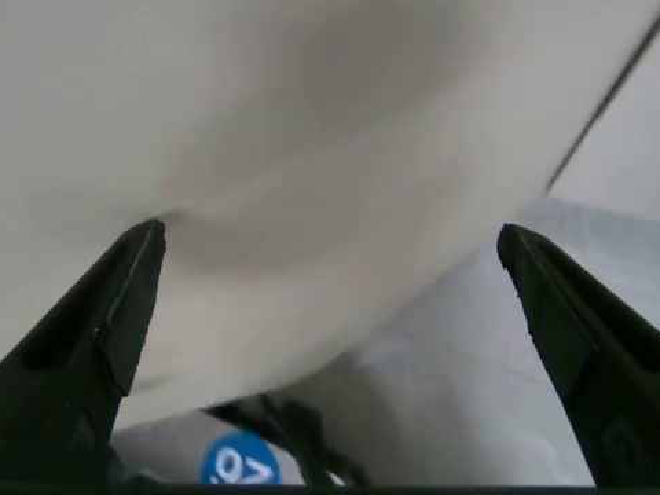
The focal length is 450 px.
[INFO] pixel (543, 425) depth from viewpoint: 607mm
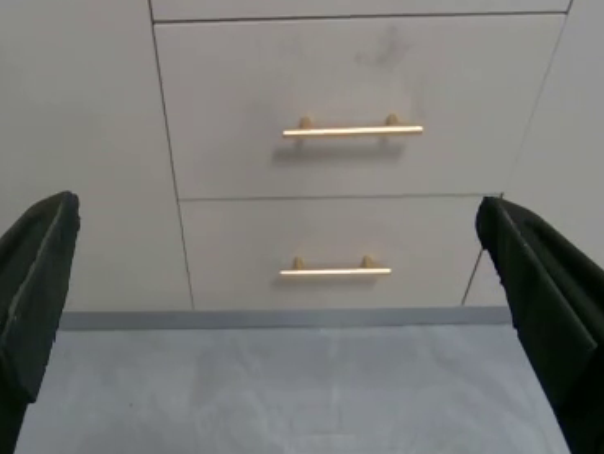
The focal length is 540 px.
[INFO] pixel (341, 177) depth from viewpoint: 636mm
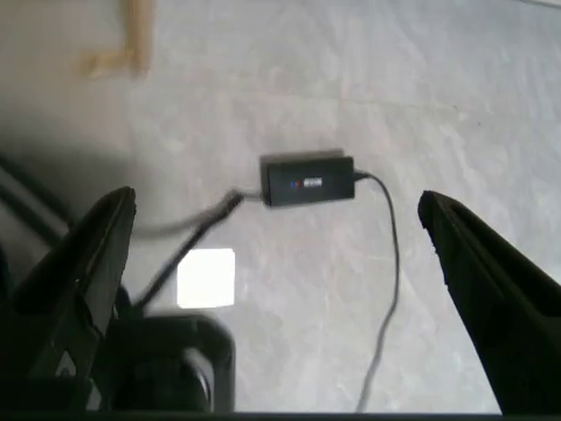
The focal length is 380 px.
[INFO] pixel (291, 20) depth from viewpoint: 779mm
